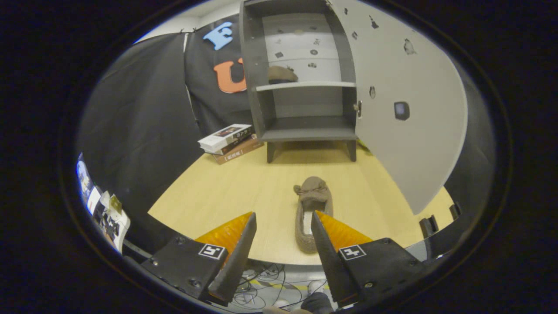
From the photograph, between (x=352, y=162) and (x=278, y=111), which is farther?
(x=278, y=111)

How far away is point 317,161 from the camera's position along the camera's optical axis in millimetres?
543

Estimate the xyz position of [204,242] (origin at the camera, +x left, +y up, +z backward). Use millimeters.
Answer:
(59, -72, -74)

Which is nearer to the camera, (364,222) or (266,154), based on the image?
(364,222)

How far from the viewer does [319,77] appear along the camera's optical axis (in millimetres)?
553

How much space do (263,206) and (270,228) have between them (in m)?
0.085

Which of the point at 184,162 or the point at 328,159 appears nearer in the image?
the point at 328,159

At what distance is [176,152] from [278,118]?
71.5 cm

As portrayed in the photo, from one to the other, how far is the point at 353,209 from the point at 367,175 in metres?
0.179

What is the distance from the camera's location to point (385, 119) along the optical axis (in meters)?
0.236

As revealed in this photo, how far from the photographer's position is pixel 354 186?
15.32 inches

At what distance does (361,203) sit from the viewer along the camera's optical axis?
322mm

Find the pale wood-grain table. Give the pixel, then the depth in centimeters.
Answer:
(218, 192), 43.8 centimeters

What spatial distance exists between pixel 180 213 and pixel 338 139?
0.613m

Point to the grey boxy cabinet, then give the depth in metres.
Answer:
(301,78), 0.571 metres

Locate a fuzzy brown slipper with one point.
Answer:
(312, 205)

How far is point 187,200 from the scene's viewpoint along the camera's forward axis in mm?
399

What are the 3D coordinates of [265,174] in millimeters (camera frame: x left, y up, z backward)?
(63, -66, -507)

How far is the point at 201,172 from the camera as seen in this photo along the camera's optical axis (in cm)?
56.2

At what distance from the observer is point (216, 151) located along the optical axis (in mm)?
566
